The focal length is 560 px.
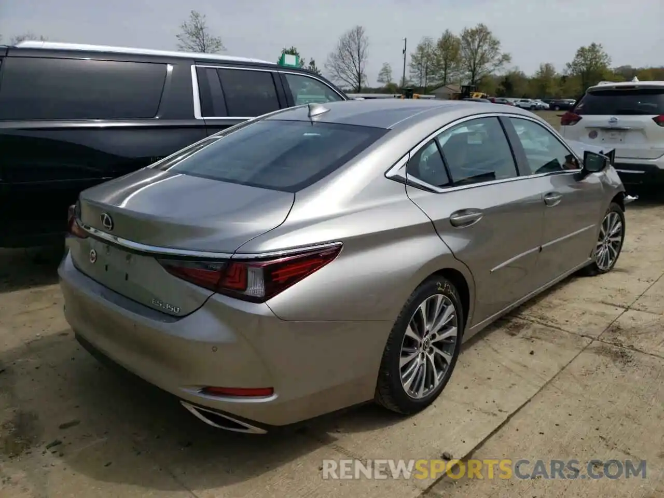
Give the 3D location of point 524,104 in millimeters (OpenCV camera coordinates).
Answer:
(22088, -16618, 64625)

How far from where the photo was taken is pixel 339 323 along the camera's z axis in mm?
2316

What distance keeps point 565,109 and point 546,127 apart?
64.8 m

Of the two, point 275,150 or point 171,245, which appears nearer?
point 171,245

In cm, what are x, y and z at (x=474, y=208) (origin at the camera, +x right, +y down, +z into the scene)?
(78, -22, 308)

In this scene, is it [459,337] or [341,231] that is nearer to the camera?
[341,231]

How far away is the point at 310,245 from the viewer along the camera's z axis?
7.34ft

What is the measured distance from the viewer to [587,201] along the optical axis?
4.40 m

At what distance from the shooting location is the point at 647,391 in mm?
3166

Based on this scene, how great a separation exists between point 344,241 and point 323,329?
38 cm

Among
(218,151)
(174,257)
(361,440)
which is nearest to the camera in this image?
(174,257)

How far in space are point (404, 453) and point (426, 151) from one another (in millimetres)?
1505

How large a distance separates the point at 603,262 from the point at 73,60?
4.84 metres

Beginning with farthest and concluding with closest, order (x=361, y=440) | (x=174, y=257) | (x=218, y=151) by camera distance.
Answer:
1. (x=218, y=151)
2. (x=361, y=440)
3. (x=174, y=257)

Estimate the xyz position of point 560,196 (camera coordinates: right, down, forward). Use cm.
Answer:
(160, -37, 395)

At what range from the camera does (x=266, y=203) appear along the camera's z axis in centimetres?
236

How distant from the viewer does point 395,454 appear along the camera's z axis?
258cm

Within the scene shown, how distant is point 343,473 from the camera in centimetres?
245

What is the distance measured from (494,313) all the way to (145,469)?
7.14ft

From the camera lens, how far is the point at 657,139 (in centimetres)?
765

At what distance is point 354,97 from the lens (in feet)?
29.2

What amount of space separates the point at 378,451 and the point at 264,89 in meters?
4.16
